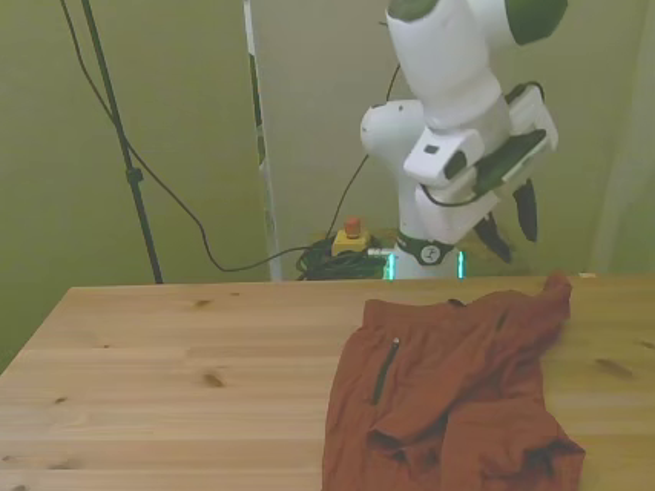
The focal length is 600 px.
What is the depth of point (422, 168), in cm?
64.8
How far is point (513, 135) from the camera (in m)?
0.684
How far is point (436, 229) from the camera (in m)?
0.682
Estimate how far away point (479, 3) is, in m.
0.622
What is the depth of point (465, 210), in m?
0.691
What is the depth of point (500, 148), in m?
0.665
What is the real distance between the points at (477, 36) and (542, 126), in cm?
15.9
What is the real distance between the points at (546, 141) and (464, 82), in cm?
16.6
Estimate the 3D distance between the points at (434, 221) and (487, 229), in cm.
8.9
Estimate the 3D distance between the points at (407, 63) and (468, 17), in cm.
6.9
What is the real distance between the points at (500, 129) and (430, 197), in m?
0.100
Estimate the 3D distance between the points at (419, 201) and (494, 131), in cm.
10.7
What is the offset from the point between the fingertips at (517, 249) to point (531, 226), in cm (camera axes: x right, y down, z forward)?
1.2, -2.7, -1.9
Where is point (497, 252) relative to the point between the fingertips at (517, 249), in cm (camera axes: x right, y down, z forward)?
-3.1, 0.6, -1.9
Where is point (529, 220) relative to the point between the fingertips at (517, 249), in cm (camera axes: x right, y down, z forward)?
0.8, -3.3, -2.5
